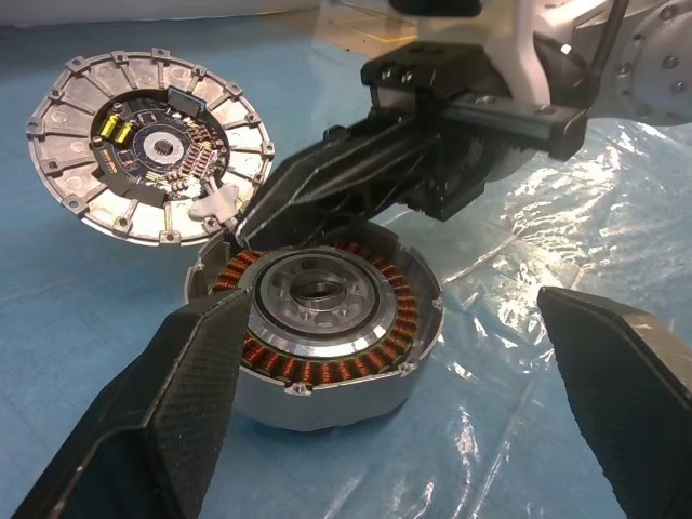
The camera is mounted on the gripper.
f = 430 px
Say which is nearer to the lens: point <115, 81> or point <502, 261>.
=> point <115, 81>
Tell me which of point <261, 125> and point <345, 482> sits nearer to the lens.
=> point <345, 482>
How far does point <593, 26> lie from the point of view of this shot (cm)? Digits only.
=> 17.4
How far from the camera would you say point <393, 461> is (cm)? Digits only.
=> 15.8
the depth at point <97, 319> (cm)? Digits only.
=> 19.2
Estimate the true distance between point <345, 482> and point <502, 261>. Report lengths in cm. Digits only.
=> 16.8
